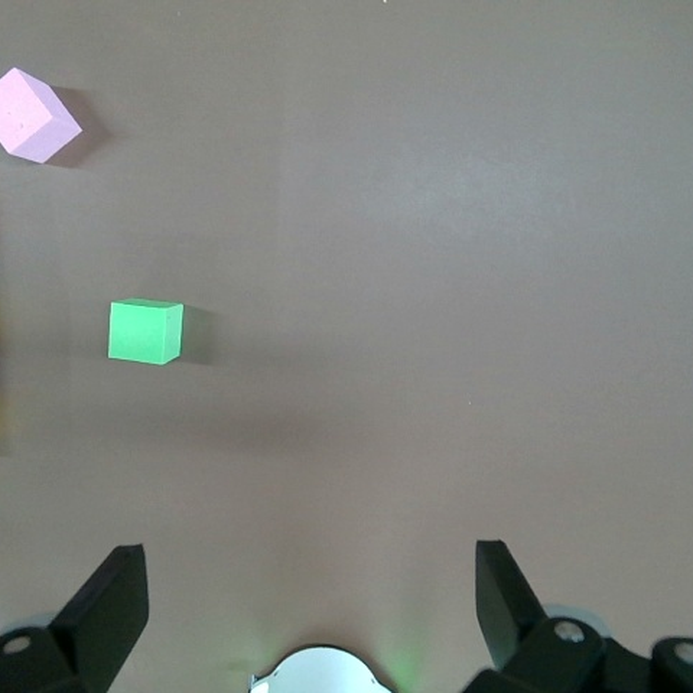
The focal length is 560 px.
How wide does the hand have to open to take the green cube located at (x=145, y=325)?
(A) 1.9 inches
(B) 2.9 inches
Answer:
(B)
